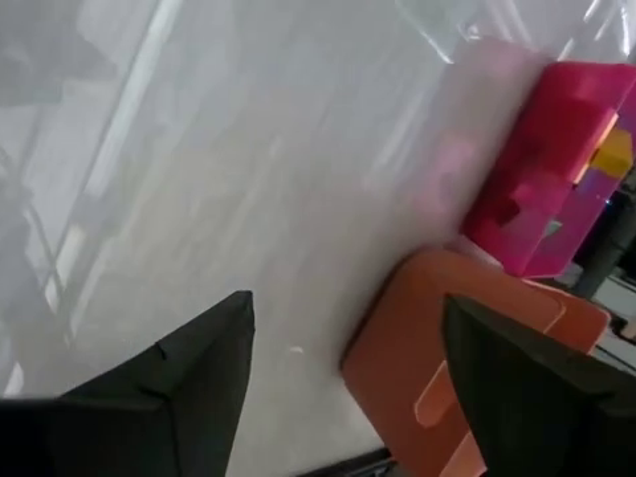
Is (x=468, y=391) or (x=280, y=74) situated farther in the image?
(x=280, y=74)

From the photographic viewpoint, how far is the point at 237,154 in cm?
21.2

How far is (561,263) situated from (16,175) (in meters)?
0.465

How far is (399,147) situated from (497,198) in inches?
5.48

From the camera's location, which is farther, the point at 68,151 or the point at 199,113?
the point at 199,113

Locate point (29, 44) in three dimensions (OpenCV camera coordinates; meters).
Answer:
(-0.096, -0.065, 0.140)

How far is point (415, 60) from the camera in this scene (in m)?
0.261

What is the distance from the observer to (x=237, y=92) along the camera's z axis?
19.7 centimetres

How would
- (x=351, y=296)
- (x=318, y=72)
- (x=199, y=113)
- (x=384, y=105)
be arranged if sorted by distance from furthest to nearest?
(x=351, y=296), (x=384, y=105), (x=318, y=72), (x=199, y=113)

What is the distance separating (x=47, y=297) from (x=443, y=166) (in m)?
0.276

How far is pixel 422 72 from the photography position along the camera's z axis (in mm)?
270

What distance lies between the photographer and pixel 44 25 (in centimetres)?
14.0

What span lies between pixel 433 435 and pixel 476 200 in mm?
206

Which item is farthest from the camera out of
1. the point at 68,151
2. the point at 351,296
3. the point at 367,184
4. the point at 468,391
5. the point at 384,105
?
the point at 351,296

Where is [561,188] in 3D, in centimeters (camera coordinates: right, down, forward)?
(19.2, -3.9, 34.2)

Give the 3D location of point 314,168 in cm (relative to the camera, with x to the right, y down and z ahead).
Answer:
(-0.2, -4.0, 25.0)

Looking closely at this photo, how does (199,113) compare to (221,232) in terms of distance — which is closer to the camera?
(199,113)

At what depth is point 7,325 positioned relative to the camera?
17.8 centimetres

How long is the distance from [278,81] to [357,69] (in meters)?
0.052

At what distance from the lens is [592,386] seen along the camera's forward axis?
0.062 m

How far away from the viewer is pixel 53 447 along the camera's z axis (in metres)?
0.035

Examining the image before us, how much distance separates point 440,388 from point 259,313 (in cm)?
14.2

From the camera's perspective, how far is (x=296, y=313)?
0.305 metres
